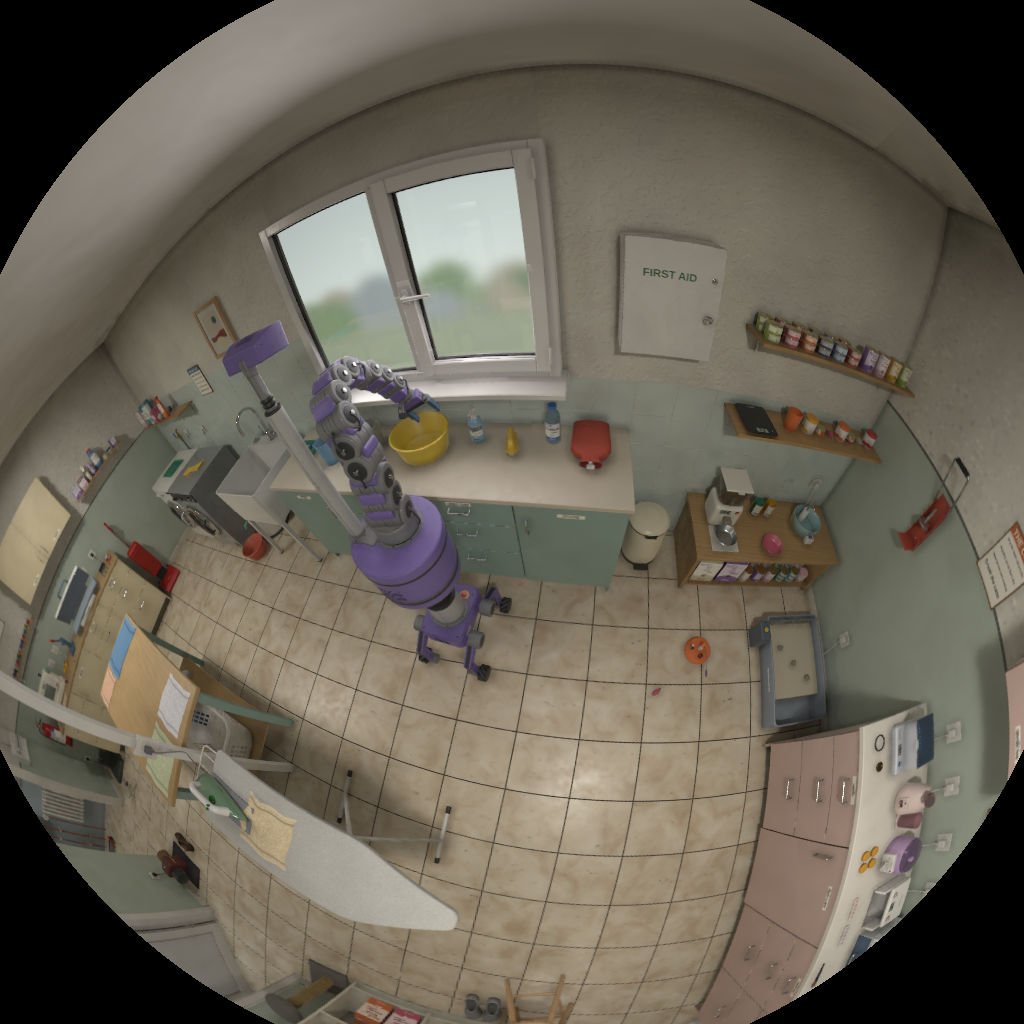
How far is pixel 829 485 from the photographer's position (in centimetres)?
150.5

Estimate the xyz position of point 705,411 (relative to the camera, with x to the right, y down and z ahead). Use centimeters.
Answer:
(93.5, -48.5, 141.2)

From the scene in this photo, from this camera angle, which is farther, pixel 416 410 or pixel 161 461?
pixel 161 461

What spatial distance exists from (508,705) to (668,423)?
5.570 feet

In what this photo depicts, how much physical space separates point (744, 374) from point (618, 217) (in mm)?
869

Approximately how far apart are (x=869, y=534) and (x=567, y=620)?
1912mm

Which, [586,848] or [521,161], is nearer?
[521,161]

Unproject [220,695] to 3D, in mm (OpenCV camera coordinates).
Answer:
(-2036, 1282, 1503)

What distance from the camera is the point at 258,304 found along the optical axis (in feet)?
4.070

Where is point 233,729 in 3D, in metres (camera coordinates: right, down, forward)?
(-1.616, 1.262, 1.207)

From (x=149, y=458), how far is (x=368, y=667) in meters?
3.566

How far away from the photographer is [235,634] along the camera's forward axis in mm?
2027

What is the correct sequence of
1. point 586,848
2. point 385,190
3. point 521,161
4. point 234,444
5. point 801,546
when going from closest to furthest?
point 521,161 < point 385,190 < point 586,848 < point 801,546 < point 234,444

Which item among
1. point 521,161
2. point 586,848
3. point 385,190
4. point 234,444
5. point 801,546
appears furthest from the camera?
point 234,444

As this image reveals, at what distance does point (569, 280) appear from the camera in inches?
42.66

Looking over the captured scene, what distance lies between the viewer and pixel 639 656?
1.723 metres

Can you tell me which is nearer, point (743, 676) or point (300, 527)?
point (743, 676)

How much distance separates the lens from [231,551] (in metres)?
2.579

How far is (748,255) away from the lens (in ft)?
2.589

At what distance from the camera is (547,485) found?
1.434 m

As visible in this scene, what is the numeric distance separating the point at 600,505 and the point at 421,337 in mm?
1037

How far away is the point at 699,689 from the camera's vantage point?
153.5 cm

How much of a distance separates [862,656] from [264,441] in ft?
13.607
